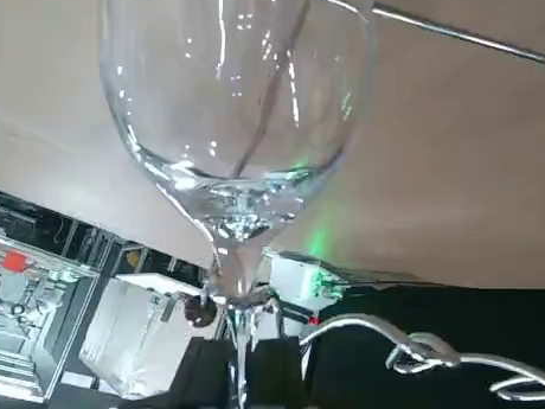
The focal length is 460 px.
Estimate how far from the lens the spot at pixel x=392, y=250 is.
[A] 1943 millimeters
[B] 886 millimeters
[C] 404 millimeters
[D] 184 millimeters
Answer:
B
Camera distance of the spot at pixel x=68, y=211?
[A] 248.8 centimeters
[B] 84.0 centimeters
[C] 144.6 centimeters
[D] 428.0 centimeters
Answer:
C
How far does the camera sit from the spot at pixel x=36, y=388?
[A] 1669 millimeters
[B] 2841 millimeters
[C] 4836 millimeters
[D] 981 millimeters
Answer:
C
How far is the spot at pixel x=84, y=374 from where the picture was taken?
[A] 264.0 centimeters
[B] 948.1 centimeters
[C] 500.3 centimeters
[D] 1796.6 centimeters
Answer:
C
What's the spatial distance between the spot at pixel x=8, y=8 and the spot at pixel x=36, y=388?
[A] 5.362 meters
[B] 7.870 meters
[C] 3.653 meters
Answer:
A
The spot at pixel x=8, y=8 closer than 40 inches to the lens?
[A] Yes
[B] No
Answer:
A
